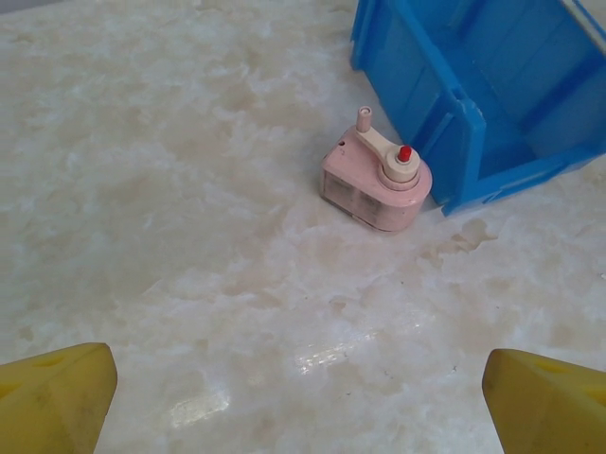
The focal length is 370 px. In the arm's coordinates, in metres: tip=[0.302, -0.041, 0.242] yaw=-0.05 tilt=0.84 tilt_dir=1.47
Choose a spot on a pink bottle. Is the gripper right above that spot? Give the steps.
Pink bottle: pixel (378, 179)
Where the gripper would land: (281, 376)
Gap right in the image ≈ 0.073 m
Gap up in the image ≈ 0.147 m
Image right, in the arm's axes = (cos(yaw), sin(yaw)) = (cos(-0.05), sin(-0.05)) = (0.999, -0.050)
Image up, in the arm's axes = (-sin(yaw), cos(yaw)) = (0.050, 0.999)
Move = gap right * image right + gap up * image up = 0.073 * (0.999, -0.050) + 0.147 * (0.050, 0.999) = (0.080, 0.143) m
New position = tip + move = (0.302, -0.041) + (0.080, 0.143) = (0.382, 0.102) m
Length of the move = sqrt(0.080^2 + 0.143^2) = 0.164 m
Lined up (within 0.02 m)? 0.164 >= 0.02, so no
